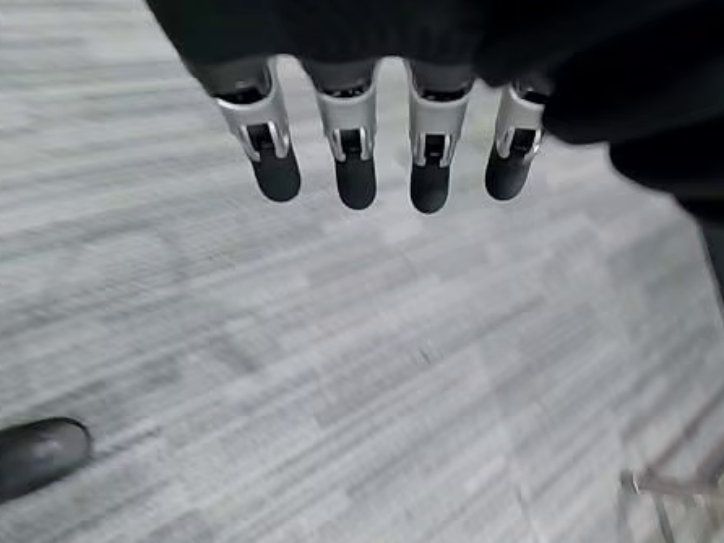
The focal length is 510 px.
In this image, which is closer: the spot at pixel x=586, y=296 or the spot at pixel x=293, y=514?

The spot at pixel x=293, y=514

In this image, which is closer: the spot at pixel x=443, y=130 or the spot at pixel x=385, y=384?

The spot at pixel x=443, y=130

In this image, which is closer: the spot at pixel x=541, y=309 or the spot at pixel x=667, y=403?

The spot at pixel x=541, y=309

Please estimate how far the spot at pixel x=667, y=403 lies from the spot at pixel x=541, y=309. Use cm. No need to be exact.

49 cm

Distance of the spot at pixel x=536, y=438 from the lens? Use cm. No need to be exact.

91 cm

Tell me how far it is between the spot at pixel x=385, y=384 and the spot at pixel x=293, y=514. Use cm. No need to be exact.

22 cm

